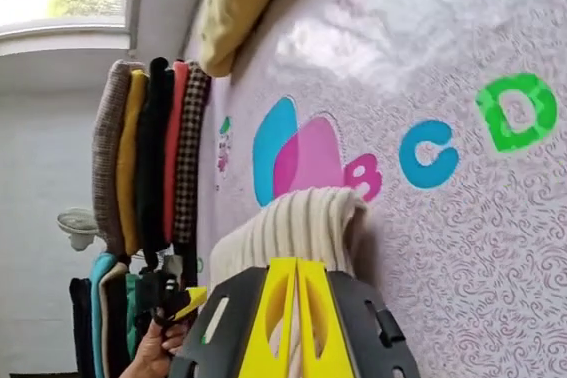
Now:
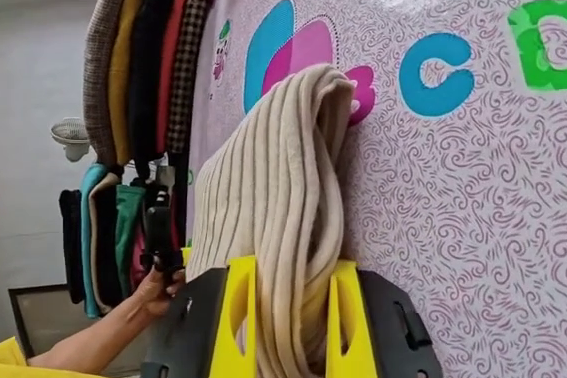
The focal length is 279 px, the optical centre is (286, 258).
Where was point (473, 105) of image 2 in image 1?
[460, 174]
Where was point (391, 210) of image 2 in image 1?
[411, 268]
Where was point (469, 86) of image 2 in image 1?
[455, 160]
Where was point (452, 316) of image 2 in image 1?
[478, 341]
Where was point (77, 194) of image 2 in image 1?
[87, 282]
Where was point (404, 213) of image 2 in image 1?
[422, 268]
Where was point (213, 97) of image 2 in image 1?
[220, 188]
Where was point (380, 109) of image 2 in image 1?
[387, 188]
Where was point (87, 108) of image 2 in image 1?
[96, 199]
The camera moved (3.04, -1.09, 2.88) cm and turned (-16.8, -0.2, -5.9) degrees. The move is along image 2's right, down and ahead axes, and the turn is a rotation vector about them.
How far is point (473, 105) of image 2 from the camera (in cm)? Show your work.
Same point in image 1: (460, 174)
Lens distortion: too large to triangulate
Depth ≈ 10.6 cm
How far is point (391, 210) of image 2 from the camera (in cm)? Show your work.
Same point in image 1: (411, 268)
Lens distortion: too large to triangulate
Depth ≈ 16.2 cm
